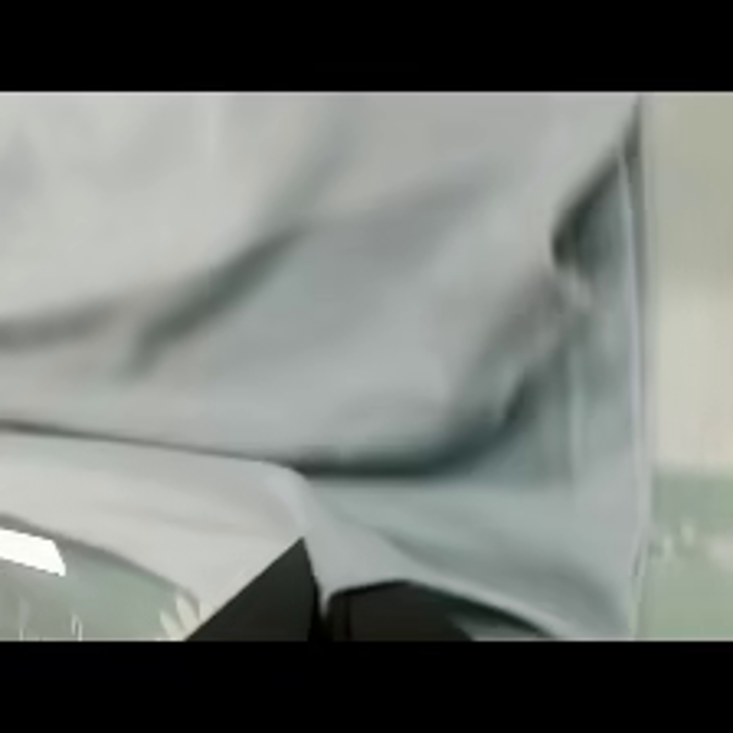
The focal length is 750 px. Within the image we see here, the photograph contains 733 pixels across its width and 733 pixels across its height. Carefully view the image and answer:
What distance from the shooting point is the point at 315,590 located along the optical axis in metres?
0.173

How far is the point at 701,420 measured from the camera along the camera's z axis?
0.619 feet

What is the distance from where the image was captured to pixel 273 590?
0.153 meters

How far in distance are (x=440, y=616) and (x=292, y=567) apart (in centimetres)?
3.8

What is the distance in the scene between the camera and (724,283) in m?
0.174

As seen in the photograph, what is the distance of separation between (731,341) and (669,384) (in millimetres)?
18

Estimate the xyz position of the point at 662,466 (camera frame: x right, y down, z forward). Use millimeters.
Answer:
(92, 16, 200)

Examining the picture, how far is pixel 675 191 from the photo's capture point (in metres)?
0.174

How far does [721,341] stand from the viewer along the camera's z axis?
0.179 m

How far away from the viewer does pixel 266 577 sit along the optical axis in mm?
161

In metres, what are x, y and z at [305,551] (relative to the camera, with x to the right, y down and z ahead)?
(-0.003, 0.035, 0.180)

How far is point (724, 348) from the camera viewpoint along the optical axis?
0.589 ft

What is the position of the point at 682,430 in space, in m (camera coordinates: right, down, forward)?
(0.093, 0.006, 0.193)

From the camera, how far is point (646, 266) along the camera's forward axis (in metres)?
0.185

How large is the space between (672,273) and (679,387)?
2.9 centimetres
